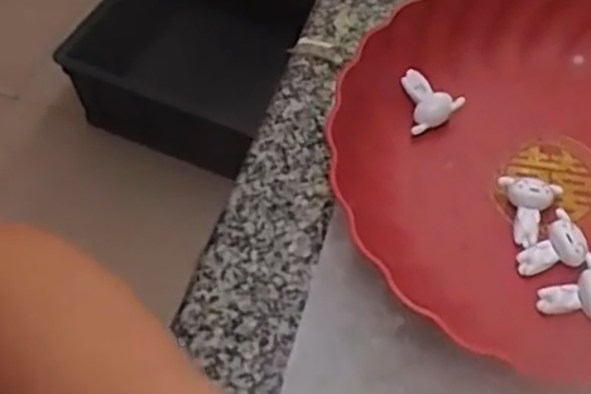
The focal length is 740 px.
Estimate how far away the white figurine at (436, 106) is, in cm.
43.3
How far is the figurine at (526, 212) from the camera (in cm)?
39.3
